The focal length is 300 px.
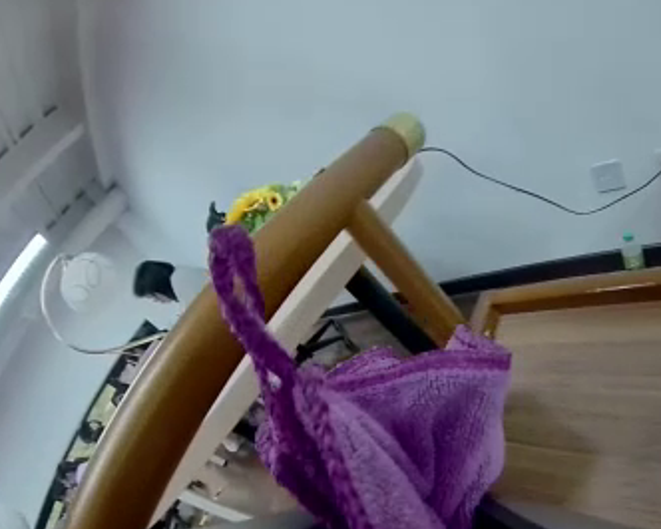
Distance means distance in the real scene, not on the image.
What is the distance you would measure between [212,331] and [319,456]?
0.205ft

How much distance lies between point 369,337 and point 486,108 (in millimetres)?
1446

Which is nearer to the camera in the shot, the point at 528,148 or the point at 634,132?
the point at 634,132

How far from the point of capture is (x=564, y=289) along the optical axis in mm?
131

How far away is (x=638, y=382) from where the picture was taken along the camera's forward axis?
0.230ft

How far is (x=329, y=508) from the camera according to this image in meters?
0.062

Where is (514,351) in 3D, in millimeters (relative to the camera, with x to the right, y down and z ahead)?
(97, 44, 134)

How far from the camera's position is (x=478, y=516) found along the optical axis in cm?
5.8

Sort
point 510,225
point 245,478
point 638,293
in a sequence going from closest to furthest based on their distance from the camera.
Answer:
1. point 638,293
2. point 510,225
3. point 245,478

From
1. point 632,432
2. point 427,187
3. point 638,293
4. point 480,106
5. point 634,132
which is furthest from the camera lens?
point 427,187

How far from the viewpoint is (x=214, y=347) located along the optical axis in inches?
4.22

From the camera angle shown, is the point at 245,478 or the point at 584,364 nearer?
the point at 584,364

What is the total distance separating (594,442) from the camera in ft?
0.225

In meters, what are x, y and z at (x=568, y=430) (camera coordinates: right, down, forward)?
(0.093, 0.065, 0.081)

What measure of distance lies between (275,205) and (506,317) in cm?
59.2

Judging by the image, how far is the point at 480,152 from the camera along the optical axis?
882 millimetres

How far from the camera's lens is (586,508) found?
54 mm

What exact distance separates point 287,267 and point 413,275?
2.67 inches

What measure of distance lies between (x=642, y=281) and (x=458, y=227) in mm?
1090

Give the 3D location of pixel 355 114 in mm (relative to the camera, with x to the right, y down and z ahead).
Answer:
(64, -549, 1111)

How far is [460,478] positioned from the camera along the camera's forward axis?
0.066 metres

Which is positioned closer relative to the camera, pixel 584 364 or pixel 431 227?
pixel 584 364

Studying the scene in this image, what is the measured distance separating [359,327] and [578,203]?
1.576 meters
